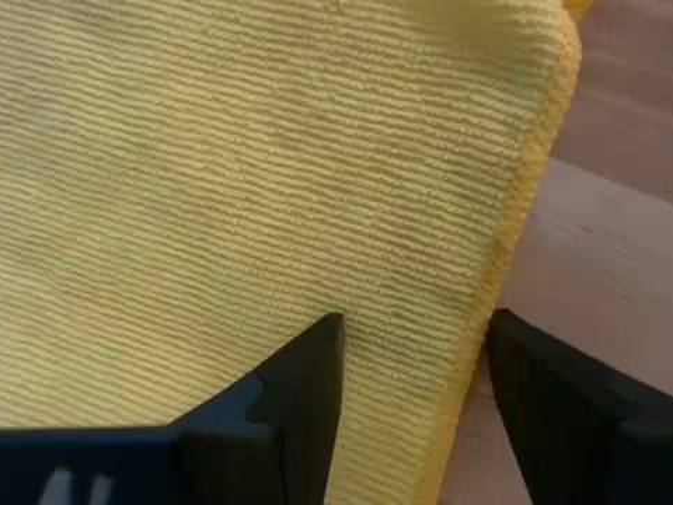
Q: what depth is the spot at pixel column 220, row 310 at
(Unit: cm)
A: about 11.0 centimetres
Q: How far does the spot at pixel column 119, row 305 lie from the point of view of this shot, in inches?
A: about 4.6 inches
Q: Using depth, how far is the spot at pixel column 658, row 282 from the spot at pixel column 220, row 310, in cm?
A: about 9.6 centimetres
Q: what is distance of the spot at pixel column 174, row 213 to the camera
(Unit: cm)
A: about 10.9 centimetres
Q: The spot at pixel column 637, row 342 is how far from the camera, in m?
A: about 0.091 metres
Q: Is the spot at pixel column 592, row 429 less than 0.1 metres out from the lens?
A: yep
